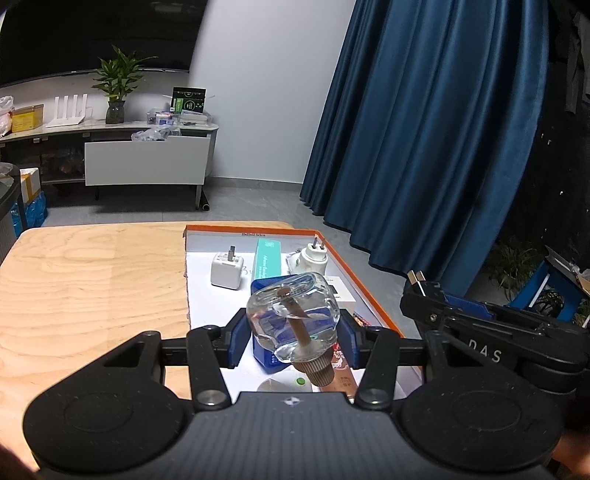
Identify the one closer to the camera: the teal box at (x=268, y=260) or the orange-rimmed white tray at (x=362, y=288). The teal box.
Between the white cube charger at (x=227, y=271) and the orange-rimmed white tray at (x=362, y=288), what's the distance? Approximately 7.5 in.
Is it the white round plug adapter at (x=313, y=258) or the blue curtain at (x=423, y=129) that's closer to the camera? The white round plug adapter.
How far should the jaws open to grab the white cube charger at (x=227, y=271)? Approximately 1.6 in.
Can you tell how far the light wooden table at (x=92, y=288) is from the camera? Approximately 11.3 in.
